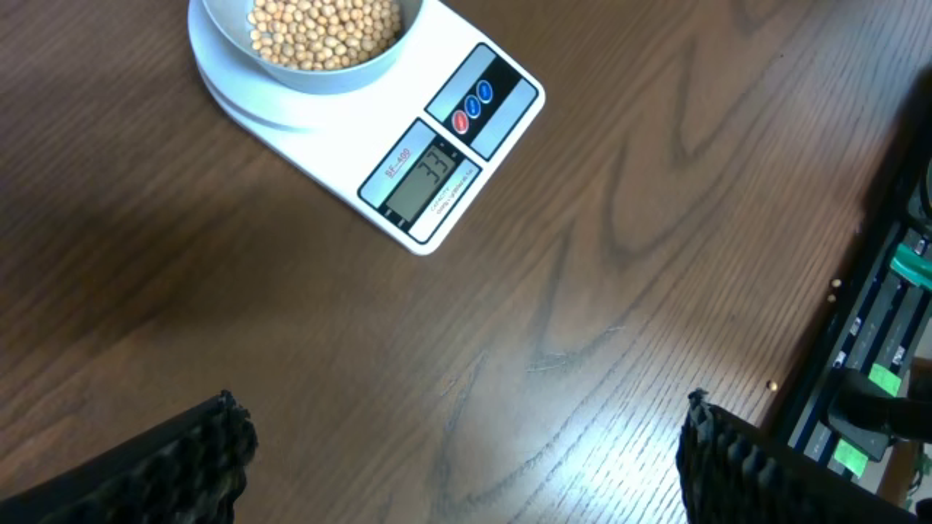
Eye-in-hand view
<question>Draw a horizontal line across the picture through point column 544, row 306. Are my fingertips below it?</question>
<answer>Yes</answer>
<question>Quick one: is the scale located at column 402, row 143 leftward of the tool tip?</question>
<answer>Yes</answer>
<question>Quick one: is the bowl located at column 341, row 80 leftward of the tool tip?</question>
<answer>Yes</answer>
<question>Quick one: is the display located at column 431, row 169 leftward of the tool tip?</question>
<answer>Yes</answer>
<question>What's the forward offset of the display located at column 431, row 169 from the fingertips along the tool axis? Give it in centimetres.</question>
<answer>23.7 cm</answer>
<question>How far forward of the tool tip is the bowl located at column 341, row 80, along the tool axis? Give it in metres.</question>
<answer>0.209 m</answer>
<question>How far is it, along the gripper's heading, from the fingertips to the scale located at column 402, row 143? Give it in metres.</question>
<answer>0.241 m</answer>
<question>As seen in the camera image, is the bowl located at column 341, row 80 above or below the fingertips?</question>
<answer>Above</answer>
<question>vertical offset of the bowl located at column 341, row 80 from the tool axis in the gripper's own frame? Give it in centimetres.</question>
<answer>4.7 cm up</answer>
